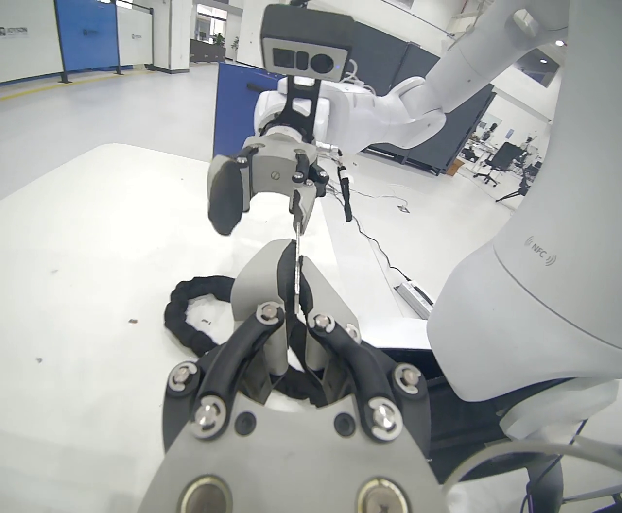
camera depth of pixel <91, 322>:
24.9cm
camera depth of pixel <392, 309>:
131.1cm
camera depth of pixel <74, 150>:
163.5cm
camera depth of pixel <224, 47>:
525.4cm
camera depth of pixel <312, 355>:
9.2cm
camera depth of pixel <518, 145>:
467.6cm
